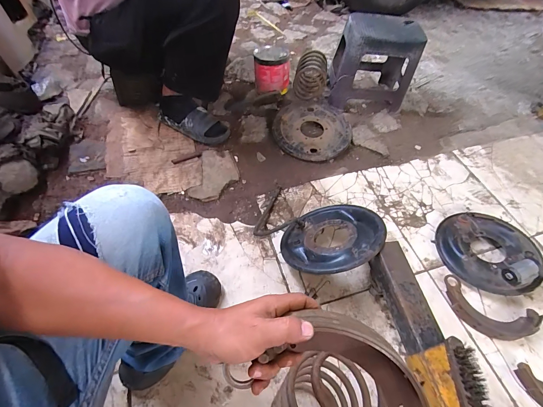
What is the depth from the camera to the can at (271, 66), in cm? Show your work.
Opposite edges: (271, 45), (271, 92)
Physical size across the line of sight ≈ 20.4 cm
Size in the image = 92 - 45 = 47 px
Focal length ≈ 290 px
Distance from the camera = focal length * physical size / size in the image = 290 * 20.4 / 47 = 125.9 cm
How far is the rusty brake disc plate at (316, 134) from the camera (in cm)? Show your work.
Opposite edges: (272, 131), (352, 131)
Physical size across the line of sight ≈ 32.1 cm
Size in the image = 352 - 272 = 80 px
Distance from the camera = focal length * physical size / size in the image = 290 * 32.1 / 80 = 116.4 cm
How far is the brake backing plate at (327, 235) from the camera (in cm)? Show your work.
Opposite edges: (281, 253), (385, 226)
Physical size across the line of sight ≈ 28.7 cm
Size in the image = sqrt((385 - 281)^2 + (253 - 226)^2) = 107 px
Distance from the camera = focal length * physical size / size in the image = 290 * 28.7 / 107 = 77.8 cm
